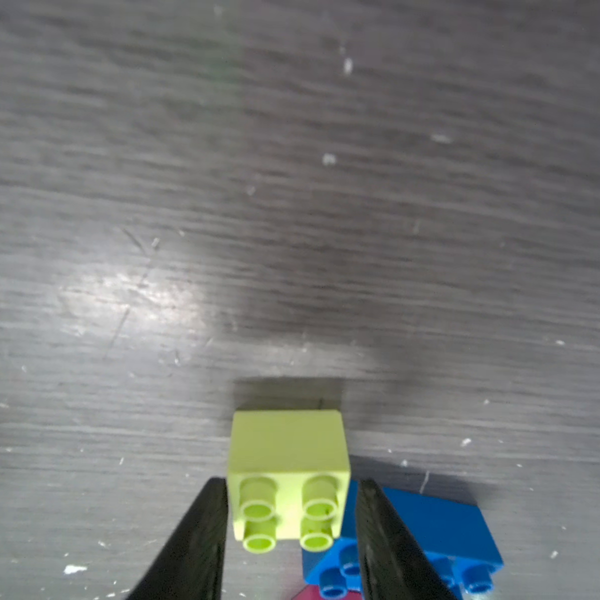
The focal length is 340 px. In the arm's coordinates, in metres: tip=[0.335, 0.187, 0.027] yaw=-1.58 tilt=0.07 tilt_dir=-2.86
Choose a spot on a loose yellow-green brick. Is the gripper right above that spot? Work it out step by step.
Loose yellow-green brick: pixel (286, 441)
Where the gripper would land: (302, 494)
Offset right in the picture: about -0.005 m
Offset up in the picture: about 0.015 m
Picture right, in the arm's axes = (cos(yaw), sin(yaw)) = (cos(-1.58), sin(-1.58)) = (-0.009, -1.000)
Picture up, in the arm's axes = (-sin(yaw), cos(yaw)) = (1.000, -0.009)
Move = offset right * picture right + offset up * picture up = -0.005 * (-0.009, -1.000) + 0.015 * (1.000, -0.009) = (0.015, 0.005) m
Goal = tip + move = (0.335, 0.187) + (0.015, 0.005) = (0.350, 0.192) m
Distance to move = sqrt(0.015^2 + 0.005^2) = 0.016 m
Lined up (within 0.02 m)? 0.016 < 0.02, so yes
